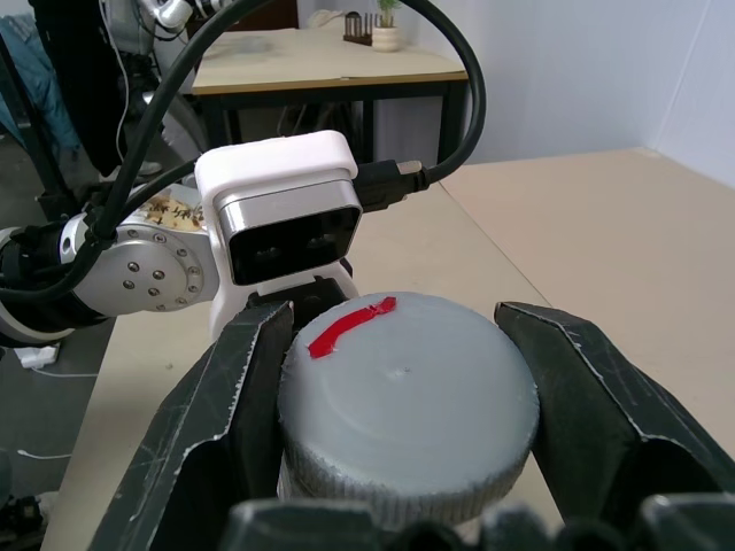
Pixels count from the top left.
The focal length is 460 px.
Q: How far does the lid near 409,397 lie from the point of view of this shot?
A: 7.6 cm or so.
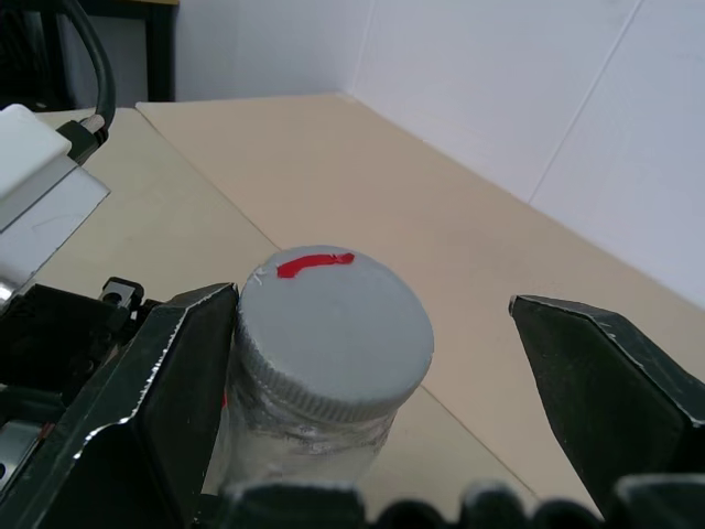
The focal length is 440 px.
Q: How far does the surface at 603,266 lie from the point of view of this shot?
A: 56.2 cm or so.
